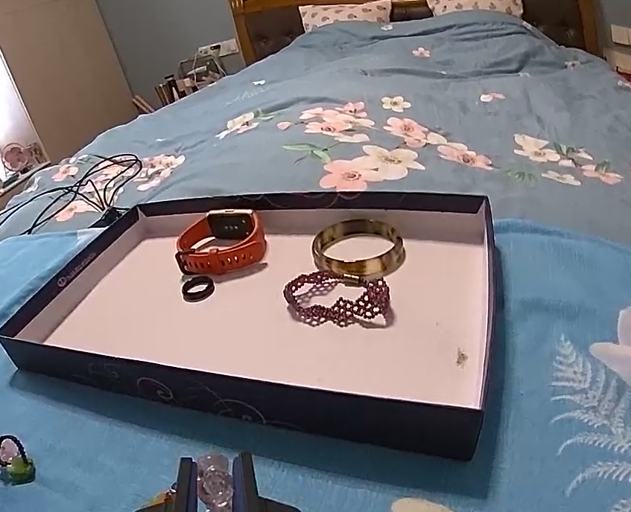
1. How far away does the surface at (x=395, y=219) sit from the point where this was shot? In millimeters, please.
326 mm
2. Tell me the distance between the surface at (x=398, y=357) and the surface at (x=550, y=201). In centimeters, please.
39.5 cm
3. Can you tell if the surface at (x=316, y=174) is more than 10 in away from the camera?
yes
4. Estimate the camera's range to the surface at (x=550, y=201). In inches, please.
19.9 in
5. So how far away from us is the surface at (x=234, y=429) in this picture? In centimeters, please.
20.0 cm
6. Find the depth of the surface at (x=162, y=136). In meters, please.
1.167 m
